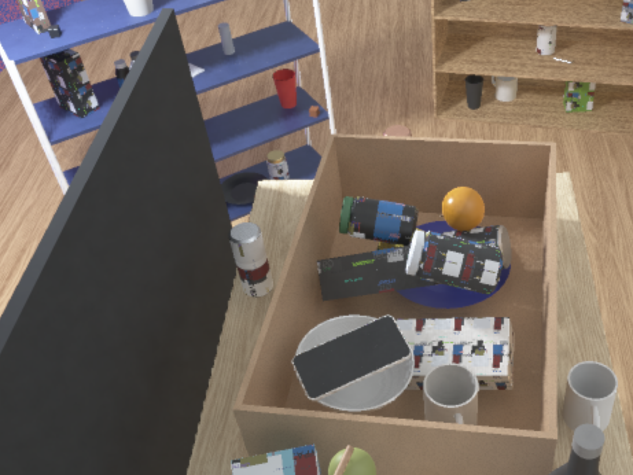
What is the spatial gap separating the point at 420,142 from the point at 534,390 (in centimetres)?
48.1

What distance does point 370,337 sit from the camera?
3.545 ft

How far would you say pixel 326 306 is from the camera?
1.322 metres

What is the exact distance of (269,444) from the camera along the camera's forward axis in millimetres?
1022

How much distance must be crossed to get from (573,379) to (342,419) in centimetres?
36.1

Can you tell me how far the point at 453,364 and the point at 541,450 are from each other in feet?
0.649

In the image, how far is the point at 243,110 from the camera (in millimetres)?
2597

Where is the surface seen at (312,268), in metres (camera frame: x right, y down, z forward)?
(-0.006, 0.052, 1.298)

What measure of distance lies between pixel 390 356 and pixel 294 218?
513 millimetres

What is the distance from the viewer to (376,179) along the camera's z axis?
144.3cm

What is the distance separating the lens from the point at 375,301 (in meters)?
1.317

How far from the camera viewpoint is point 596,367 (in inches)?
41.96

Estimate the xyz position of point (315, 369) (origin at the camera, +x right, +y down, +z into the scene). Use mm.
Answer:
(-2, 181, 1063)

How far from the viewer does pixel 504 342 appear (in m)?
1.091

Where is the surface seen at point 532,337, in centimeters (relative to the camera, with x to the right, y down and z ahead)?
(34.5, 16.0, 121.4)

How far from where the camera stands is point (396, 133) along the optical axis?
144.7 centimetres
